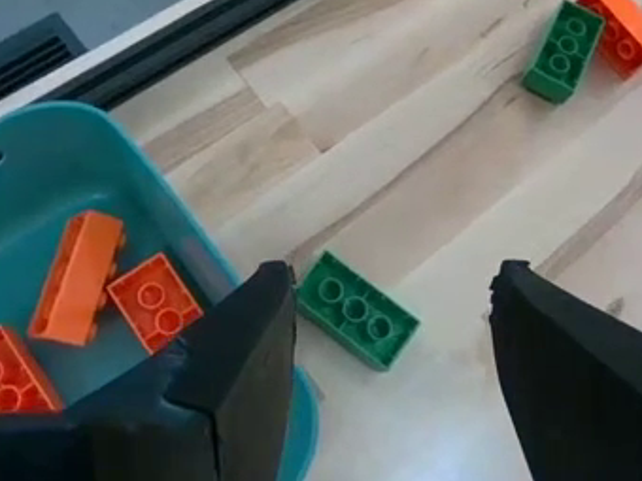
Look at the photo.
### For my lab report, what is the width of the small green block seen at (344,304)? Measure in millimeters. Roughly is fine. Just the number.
34

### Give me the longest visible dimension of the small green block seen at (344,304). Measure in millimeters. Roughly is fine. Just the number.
63

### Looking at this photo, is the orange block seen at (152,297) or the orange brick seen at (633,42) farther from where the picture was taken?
orange brick

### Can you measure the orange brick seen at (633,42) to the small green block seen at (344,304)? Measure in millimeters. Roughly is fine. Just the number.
256

